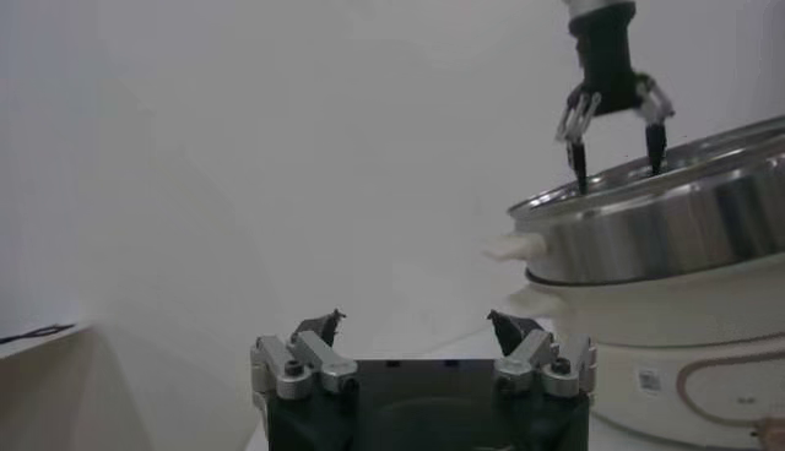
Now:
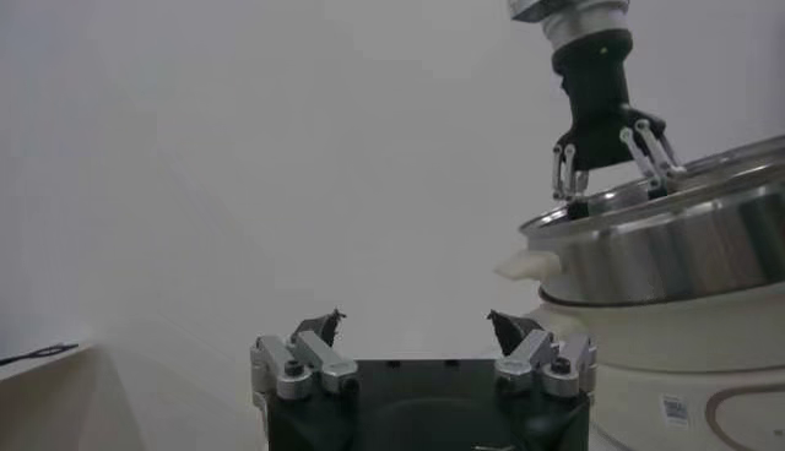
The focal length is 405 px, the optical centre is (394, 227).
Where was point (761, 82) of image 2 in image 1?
[751, 68]
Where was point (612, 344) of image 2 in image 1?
[594, 321]
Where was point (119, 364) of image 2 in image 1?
[116, 344]
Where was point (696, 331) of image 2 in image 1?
[671, 308]
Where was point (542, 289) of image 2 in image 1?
[528, 270]
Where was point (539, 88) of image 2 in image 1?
[532, 72]
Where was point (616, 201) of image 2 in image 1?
[601, 185]
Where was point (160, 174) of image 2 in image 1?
[153, 156]
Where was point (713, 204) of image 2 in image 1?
[691, 186]
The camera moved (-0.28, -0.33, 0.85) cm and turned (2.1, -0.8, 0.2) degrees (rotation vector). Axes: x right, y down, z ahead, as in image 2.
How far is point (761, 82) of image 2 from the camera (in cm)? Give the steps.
In image 1: (751, 68)
Lens distortion: small
With the camera's turn undone = (751, 68) rotated by (-2.1, 0.8, -0.2) degrees = (756, 82)
Disparity in x = 756 - 761 = -5 px, too small to triangulate
Depth by eye ≈ 77.1 cm
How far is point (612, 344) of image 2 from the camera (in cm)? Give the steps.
In image 1: (594, 321)
Lens distortion: small
With the camera's turn undone = (594, 321) rotated by (-2.1, 0.8, -0.2) degrees = (603, 337)
Disparity in x = 603 - 612 = -9 px, too small to triangulate
Depth by eye ≈ 30.7 cm
